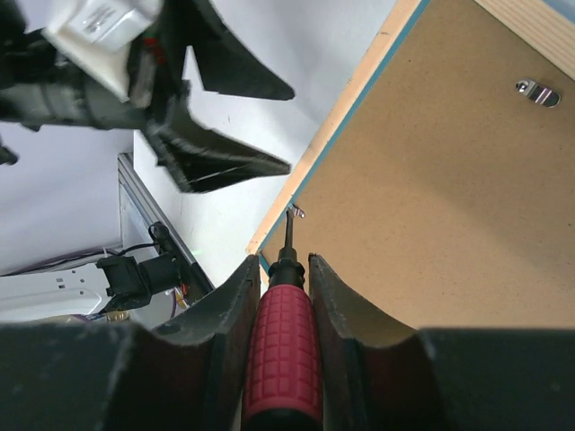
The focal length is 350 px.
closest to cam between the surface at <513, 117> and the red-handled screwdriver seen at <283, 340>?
Comparing the surface at <513, 117> with the red-handled screwdriver seen at <283, 340>, the nearer to the camera is the red-handled screwdriver seen at <283, 340>.
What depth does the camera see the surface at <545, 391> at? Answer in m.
From the lens, the surface at <545, 391> is about 0.031m away.
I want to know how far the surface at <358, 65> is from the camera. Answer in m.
The range from the camera to the surface at <358, 65> is 0.244m.
